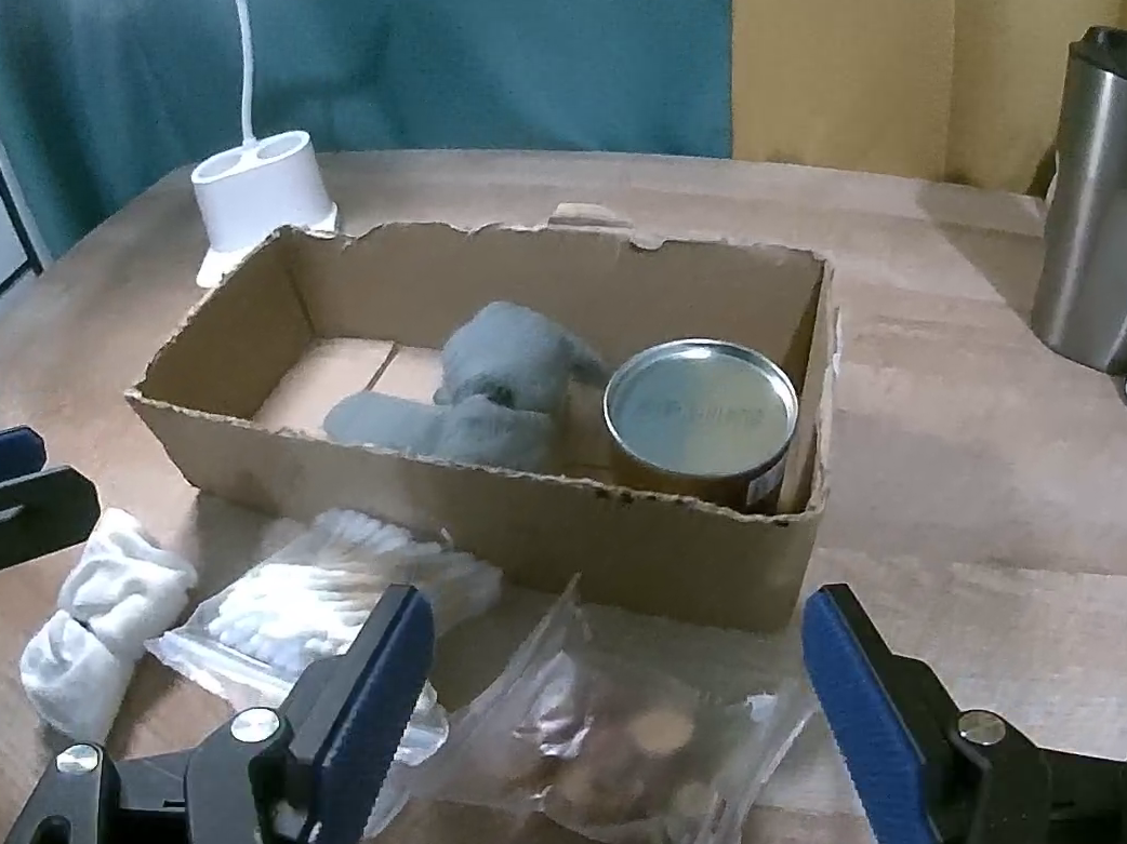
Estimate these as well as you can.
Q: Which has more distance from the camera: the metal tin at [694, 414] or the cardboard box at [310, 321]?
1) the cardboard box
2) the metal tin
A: 1) the cardboard box
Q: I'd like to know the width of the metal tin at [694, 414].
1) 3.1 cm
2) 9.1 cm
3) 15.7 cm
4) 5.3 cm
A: 4) 5.3 cm
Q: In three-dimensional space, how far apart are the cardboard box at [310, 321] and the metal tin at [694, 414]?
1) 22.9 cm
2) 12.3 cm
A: 1) 22.9 cm
